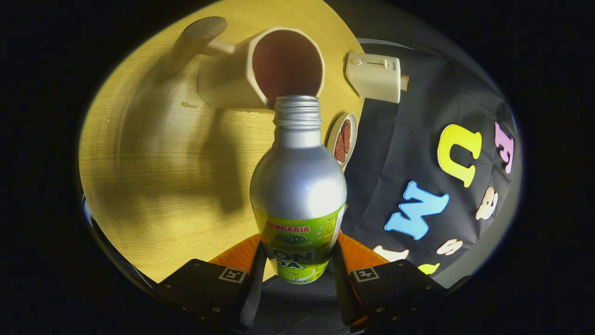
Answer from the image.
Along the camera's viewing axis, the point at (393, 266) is 66 millimetres out.
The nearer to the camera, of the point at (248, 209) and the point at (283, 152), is the point at (283, 152).
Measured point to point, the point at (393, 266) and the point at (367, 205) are 727 millimetres apart.
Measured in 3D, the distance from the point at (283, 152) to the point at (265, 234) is 63 millimetres.
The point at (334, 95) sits 378 millimetres from the camera.
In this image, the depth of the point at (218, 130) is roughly 173 millimetres.
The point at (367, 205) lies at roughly 724 millimetres from the camera.
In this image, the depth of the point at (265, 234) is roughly 94 millimetres.
